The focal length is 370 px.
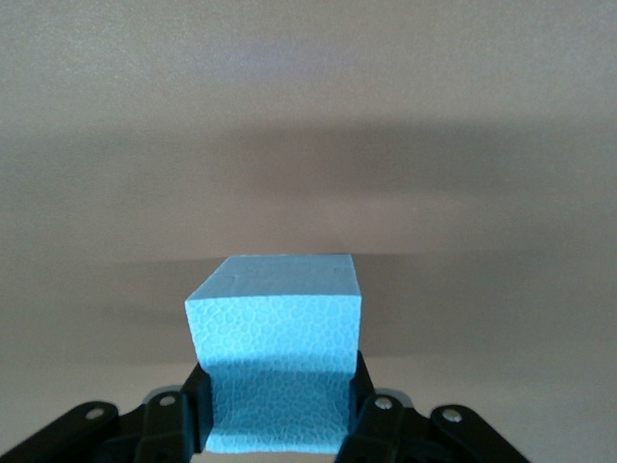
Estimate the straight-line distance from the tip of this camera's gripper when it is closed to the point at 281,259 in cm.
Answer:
4.9

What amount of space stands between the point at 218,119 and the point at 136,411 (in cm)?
11.5

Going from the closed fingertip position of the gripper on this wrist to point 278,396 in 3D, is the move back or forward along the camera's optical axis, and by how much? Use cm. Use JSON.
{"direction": "back", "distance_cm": 2.6}

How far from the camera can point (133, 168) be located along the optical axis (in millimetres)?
167

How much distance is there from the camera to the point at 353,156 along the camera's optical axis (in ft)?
0.55

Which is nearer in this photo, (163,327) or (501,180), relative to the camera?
(501,180)

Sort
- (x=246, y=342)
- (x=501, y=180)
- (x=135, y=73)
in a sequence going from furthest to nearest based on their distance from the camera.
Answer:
(x=501, y=180) → (x=135, y=73) → (x=246, y=342)

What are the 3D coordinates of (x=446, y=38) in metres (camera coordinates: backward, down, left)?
(-0.152, -0.080, -0.056)

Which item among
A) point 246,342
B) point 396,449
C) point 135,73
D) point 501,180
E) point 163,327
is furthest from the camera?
point 163,327

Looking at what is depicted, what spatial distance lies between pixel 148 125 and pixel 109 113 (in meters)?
0.02

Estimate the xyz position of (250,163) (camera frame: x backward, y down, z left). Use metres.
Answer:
(-0.167, -0.031, 0.027)

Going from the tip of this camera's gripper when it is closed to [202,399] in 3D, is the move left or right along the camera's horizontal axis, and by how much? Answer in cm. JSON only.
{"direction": "left", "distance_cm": 2.7}

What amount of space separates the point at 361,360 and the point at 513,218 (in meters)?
0.10

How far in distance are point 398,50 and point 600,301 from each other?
0.17 metres

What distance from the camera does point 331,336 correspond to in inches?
5.20

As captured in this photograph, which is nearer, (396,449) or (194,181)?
(396,449)

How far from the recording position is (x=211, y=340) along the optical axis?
0.13 meters

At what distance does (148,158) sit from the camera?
165 millimetres

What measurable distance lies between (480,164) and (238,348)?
0.13 m

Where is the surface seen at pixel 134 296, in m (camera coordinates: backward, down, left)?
(-0.189, 0.032, 0.090)

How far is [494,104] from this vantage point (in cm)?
16.1

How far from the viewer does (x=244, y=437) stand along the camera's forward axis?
0.461ft

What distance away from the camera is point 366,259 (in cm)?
18.6

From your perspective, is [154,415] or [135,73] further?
[135,73]

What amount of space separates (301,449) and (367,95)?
144 millimetres

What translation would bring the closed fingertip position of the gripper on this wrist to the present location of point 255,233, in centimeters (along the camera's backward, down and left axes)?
(-1.5, -5.9, 1.6)

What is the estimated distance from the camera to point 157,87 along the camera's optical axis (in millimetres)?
155
